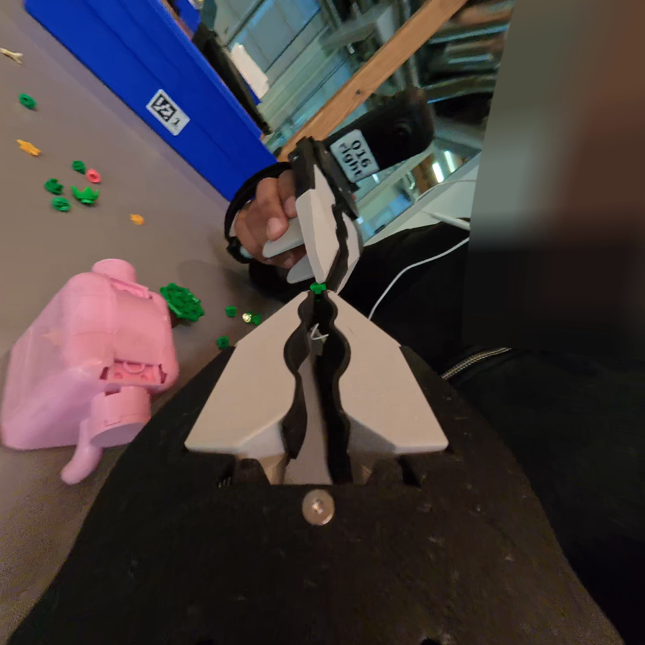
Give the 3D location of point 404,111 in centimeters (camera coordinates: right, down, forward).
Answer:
(6.2, -15.8, 20.3)

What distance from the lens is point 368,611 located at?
0.128 ft

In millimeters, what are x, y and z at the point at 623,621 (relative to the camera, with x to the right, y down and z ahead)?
(162, 161, 146)

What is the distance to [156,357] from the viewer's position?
0.319 ft

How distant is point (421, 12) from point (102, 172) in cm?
313.3

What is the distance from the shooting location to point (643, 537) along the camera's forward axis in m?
0.154

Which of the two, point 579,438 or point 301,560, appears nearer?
point 301,560

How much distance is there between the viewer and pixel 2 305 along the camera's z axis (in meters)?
0.111

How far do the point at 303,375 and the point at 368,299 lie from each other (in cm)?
15.0

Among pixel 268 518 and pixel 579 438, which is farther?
pixel 579 438

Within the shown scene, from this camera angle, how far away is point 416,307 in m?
0.319

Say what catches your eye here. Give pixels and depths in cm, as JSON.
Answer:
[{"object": "blue bin", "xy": [139, 70], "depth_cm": 31.8}, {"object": "table", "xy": [104, 244], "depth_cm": 17.6}]

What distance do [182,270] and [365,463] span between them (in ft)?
0.715

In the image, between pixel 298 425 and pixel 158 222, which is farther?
pixel 158 222

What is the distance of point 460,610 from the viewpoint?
0.039 meters

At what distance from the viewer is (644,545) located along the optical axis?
15.2 cm

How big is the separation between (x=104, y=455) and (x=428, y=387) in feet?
0.417

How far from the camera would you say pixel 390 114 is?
0.208m
